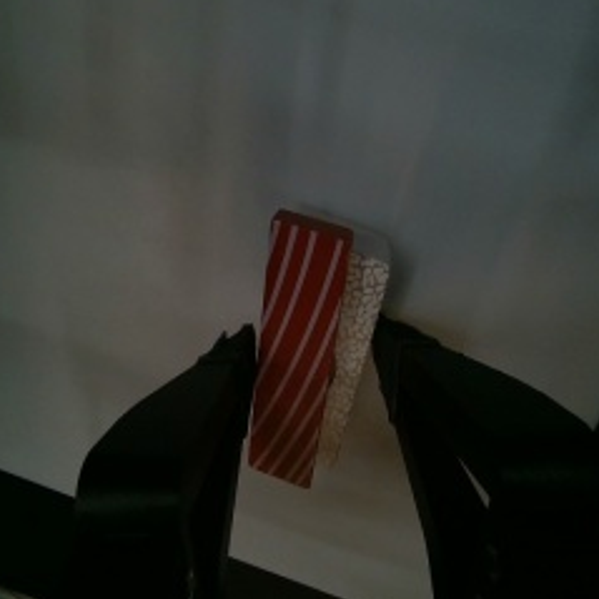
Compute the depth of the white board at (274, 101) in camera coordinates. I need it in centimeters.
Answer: approx. 14.2 cm
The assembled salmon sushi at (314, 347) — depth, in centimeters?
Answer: approx. 13.2 cm
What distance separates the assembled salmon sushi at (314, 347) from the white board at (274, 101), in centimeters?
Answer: approx. 6.8 cm
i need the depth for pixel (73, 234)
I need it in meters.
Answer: approx. 0.176 m
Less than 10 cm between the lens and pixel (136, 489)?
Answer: yes
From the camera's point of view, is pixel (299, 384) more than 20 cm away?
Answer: no
